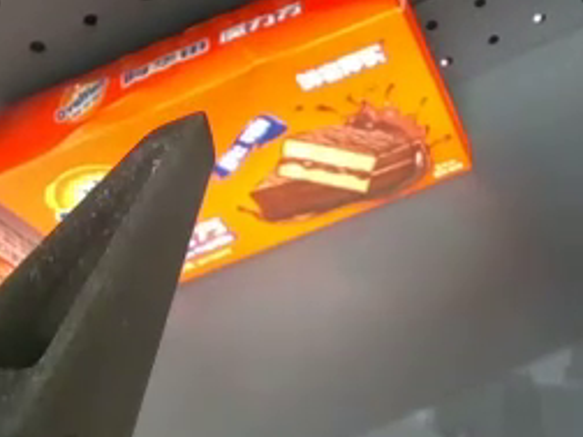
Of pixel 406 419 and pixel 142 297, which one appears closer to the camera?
pixel 142 297

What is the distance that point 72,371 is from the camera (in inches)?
3.42

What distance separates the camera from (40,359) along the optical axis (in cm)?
8.8

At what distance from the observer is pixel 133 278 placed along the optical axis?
0.10 meters

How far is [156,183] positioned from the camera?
0.11 m

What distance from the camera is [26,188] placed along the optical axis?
0.30 meters

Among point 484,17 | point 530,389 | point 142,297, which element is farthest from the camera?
point 484,17

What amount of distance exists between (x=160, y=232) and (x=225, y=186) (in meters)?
0.21

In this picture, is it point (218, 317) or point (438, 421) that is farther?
point (218, 317)

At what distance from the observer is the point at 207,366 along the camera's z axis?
336 millimetres

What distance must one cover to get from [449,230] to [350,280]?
0.156 ft

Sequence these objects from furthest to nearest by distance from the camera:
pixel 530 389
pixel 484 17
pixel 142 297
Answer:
pixel 484 17, pixel 530 389, pixel 142 297

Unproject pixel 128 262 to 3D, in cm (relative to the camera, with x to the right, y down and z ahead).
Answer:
(-1.9, 0.5, 10.0)

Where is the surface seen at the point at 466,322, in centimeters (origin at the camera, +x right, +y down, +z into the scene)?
(6.9, 4.1, 29.3)

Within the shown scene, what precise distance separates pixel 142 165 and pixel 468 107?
265 mm

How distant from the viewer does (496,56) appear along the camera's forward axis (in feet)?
1.15

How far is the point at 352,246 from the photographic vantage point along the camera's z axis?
33.6cm

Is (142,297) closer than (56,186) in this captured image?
Yes

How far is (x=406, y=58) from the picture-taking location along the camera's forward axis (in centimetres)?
27.6

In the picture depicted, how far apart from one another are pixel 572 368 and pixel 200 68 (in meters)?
0.17

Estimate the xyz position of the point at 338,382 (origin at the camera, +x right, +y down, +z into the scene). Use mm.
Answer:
(20, 64, 304)

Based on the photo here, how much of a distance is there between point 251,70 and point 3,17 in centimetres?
9.4

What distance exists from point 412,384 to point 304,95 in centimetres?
11.7
